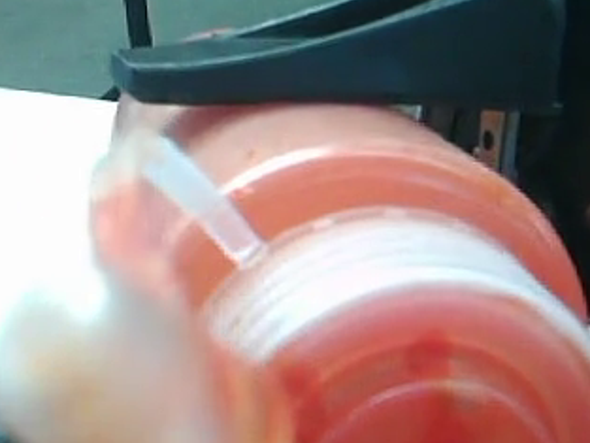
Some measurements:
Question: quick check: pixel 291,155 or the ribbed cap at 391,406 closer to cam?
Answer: the ribbed cap at 391,406

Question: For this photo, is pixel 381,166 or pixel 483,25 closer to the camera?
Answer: pixel 381,166

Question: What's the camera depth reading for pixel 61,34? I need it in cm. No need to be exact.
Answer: 275 centimetres

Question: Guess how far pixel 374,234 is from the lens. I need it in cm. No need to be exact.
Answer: 11 centimetres

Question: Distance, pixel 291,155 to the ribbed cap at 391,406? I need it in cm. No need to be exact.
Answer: 4 centimetres

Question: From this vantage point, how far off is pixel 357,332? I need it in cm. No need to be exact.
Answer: 9 centimetres

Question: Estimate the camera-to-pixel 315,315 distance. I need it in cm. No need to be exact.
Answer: 10 centimetres

